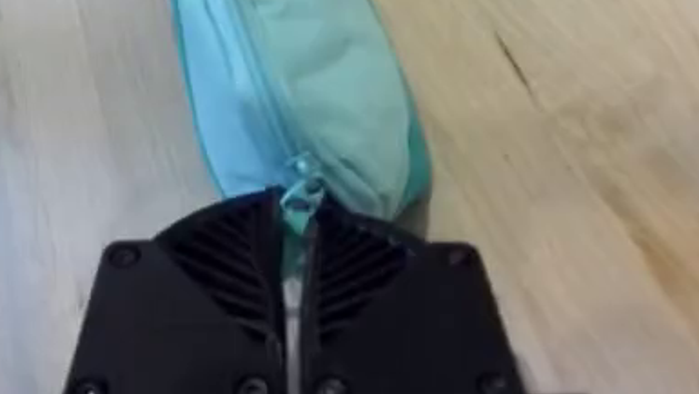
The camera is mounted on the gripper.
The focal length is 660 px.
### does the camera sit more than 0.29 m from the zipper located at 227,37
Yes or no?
No

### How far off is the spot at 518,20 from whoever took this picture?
0.294 m

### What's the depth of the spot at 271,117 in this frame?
0.209 m

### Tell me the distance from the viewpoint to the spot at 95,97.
0.321 m

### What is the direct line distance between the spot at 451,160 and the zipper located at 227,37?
0.109 m

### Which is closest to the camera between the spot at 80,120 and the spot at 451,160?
The spot at 451,160

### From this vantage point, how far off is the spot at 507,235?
0.261 m

